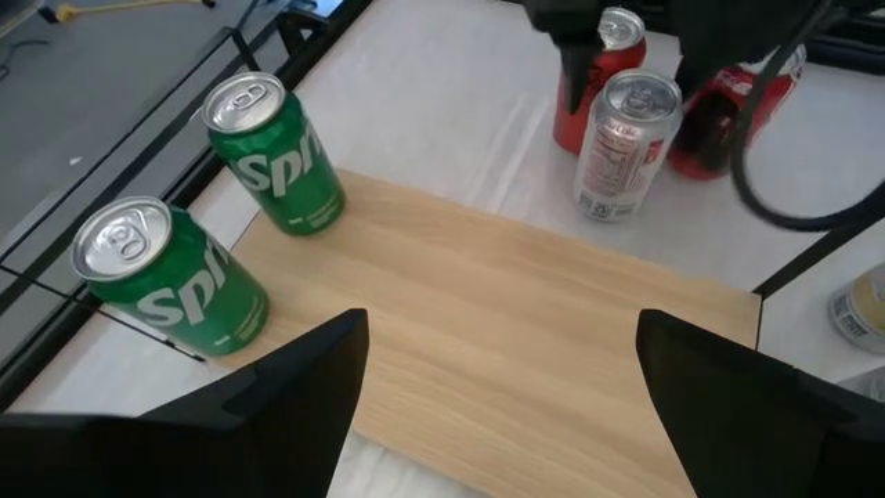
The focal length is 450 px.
Question: If the lens is focused on the green aluminium can near (152,263), should I tell the photographer to turn the focus farther or nearer to sharpen the red can near (622,28)?
Answer: farther

Question: If you trim the photo inward from its left edge, which gets cut off first, the red can near (622,28) or the green aluminium can near (152,263)?
Answer: the green aluminium can

Question: Would the green aluminium can near (152,263) be in the half of this photo touching the neighbouring image if the neighbour went on the left?
Answer: yes

Question: After flipping this image so left swaps with right, is the Diet Coke can near (638,104) on the right or left?
Answer: left

